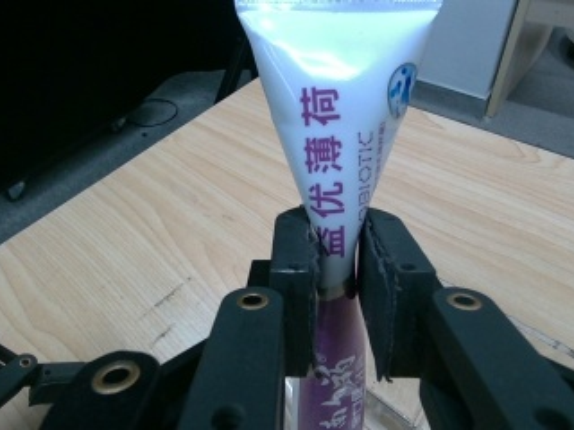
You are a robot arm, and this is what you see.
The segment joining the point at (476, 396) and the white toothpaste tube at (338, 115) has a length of 0.051 metres.
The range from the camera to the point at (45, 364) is 0.194 metres.
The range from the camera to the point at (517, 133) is 1.224 metres.
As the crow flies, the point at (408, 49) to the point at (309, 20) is 0.019 metres.
